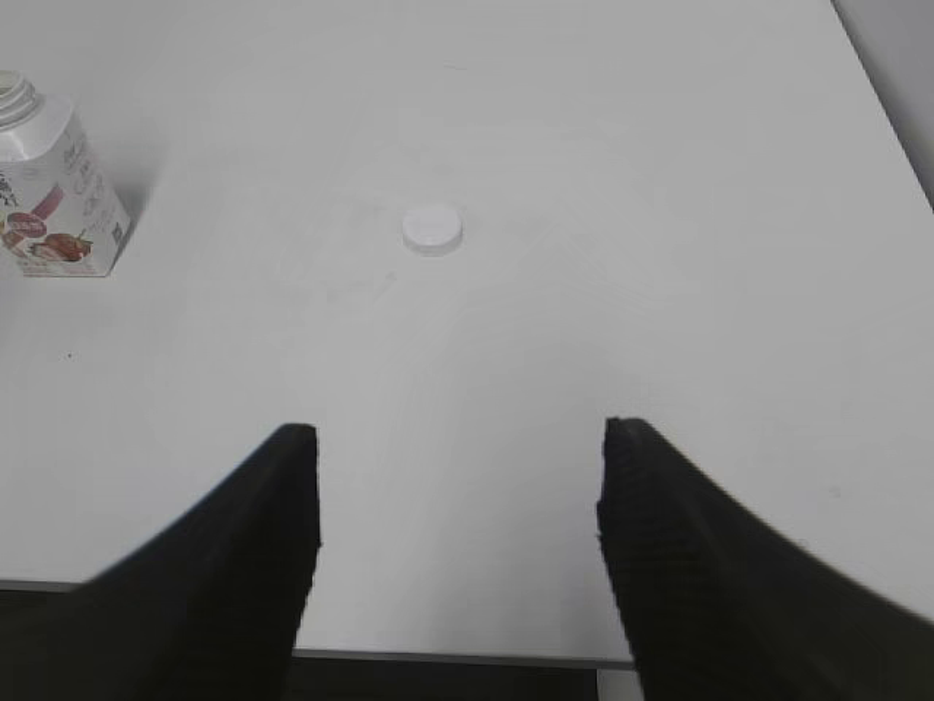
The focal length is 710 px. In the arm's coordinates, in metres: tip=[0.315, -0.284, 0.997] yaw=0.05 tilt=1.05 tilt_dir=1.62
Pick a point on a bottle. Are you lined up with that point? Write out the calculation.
Bottle: at (63, 215)
Spot straight below the gripper: (454, 700)
Gap right in the image ≈ -0.219 m
Gap up in the image ≈ 0.243 m
Image right, in the arm's axes = (cos(yaw), sin(yaw)) = (cos(0.05), sin(0.05)) = (0.999, 0.050)
Image up, in the arm's axes = (-sin(yaw), cos(yaw)) = (-0.050, 0.999)
Move = gap right · image right + gap up · image up = -0.219 · (0.999, 0.050) + 0.243 · (-0.050, 0.999) = (-0.231, 0.232) m
New position = tip + move = (0.315, -0.284) + (-0.231, 0.232) = (0.084, -0.052) m
Distance to move = √((-0.231)² + 0.232²) = 0.327 m
Lined up (within 0.02 m)? 0.327 ≥ 0.02, so no
